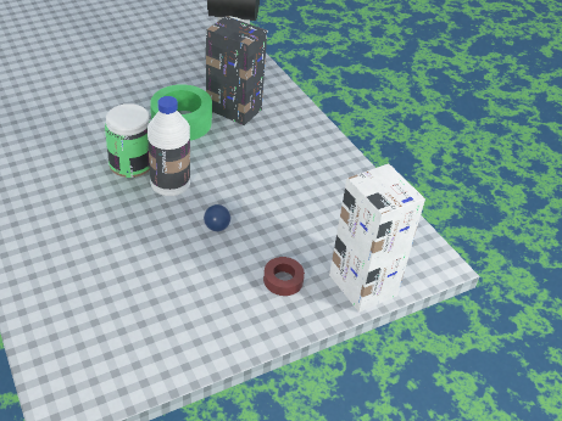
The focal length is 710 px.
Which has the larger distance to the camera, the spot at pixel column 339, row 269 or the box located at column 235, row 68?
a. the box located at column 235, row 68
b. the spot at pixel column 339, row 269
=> a. the box located at column 235, row 68
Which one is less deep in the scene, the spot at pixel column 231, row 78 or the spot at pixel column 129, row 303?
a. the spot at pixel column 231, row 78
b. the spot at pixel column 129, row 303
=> b. the spot at pixel column 129, row 303
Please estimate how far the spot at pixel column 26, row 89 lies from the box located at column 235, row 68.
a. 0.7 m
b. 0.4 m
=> b. 0.4 m
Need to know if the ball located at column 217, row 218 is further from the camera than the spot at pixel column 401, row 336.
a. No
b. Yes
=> a. No
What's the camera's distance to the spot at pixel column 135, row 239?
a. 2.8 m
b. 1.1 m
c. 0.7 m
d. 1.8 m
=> b. 1.1 m
